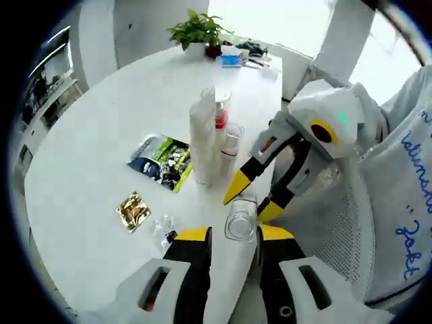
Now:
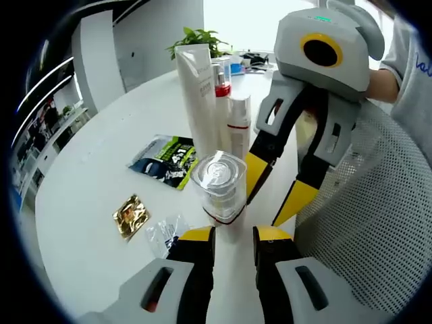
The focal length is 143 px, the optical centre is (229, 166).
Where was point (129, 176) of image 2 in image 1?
[128, 173]
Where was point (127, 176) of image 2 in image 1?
[126, 173]
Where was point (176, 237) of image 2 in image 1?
[173, 232]
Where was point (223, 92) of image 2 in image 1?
[221, 125]
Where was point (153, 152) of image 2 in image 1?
[150, 151]
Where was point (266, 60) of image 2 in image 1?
[265, 52]
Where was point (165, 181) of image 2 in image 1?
[162, 183]
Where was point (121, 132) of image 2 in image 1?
[115, 121]
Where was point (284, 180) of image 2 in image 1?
[258, 193]
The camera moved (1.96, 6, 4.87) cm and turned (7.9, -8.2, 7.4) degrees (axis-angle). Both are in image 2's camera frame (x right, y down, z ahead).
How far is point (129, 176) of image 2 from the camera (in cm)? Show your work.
Same point in image 1: (128, 173)
Lens distortion: too large to triangulate
Depth by eye ~ 23.5 cm
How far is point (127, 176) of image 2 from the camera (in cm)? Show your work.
Same point in image 1: (126, 173)
Lens distortion: too large to triangulate
Depth by eye ~ 23.5 cm
